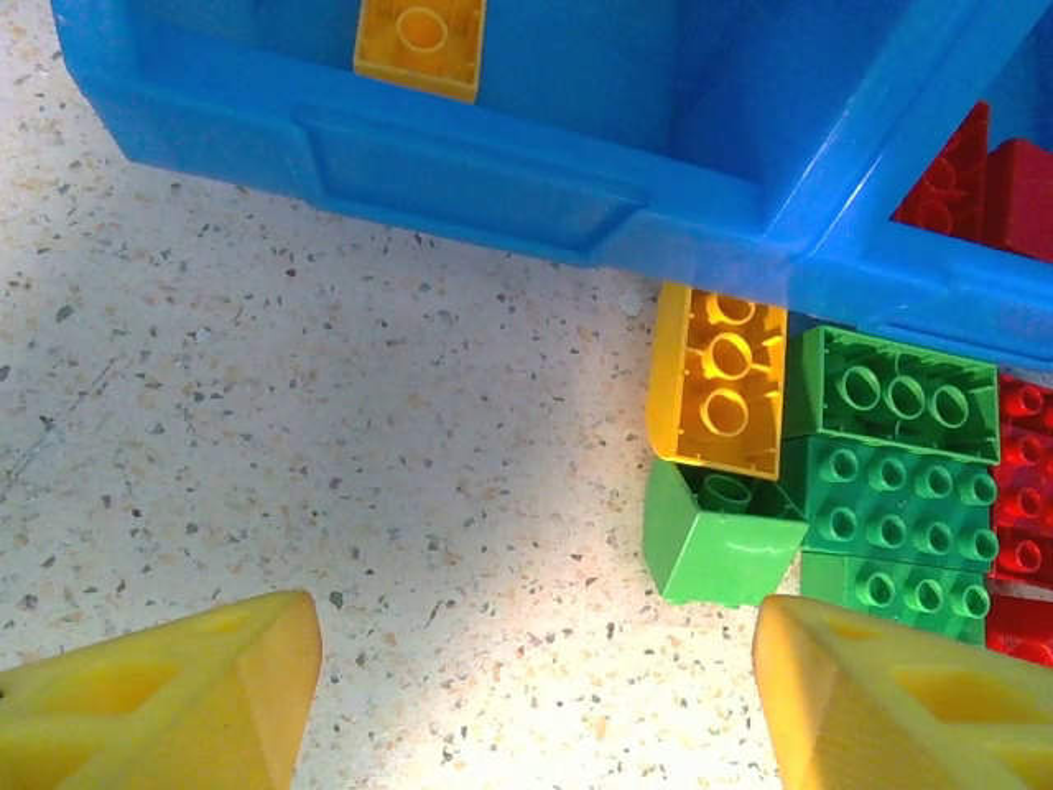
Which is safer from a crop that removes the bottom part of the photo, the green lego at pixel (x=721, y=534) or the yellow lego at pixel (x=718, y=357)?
the yellow lego
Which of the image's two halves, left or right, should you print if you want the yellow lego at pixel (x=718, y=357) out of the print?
left
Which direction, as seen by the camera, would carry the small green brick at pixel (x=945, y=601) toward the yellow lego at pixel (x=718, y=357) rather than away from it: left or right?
left
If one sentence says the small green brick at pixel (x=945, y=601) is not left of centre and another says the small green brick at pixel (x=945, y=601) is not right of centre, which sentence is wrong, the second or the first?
the second
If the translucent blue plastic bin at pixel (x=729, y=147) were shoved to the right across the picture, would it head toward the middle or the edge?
the edge
